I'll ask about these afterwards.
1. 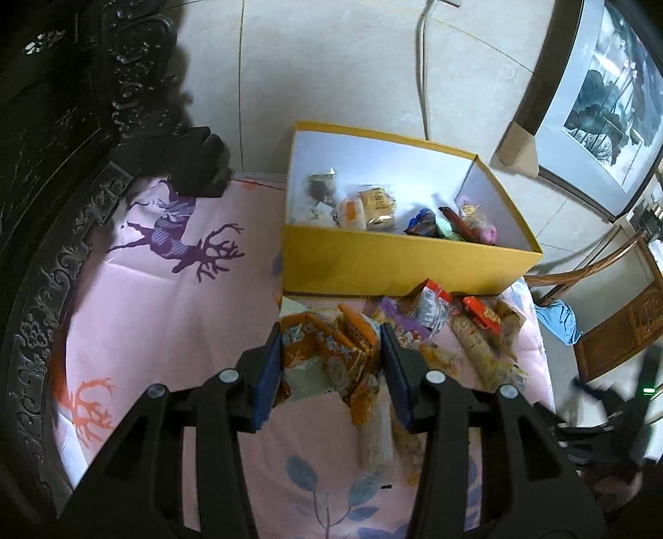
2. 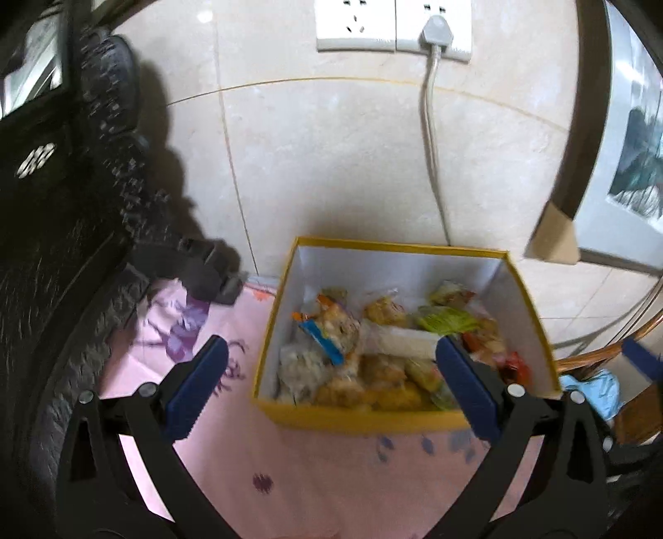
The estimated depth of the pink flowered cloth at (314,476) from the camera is 218 mm.
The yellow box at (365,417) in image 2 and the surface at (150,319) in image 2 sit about 396 mm from each other.
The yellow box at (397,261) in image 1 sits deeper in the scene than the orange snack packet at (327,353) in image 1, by 136 mm.
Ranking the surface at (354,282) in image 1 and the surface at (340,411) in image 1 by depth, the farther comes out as the surface at (354,282) in image 1.
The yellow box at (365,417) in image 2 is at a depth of 181 mm.
